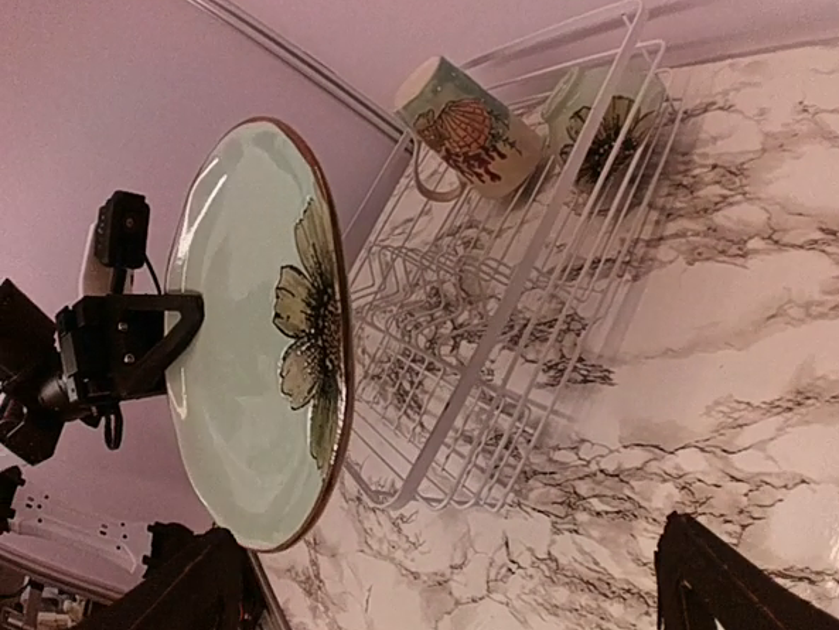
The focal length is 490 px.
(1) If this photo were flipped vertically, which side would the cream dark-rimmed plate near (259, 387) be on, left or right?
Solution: Left.
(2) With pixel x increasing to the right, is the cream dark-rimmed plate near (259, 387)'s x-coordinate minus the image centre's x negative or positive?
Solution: Negative.
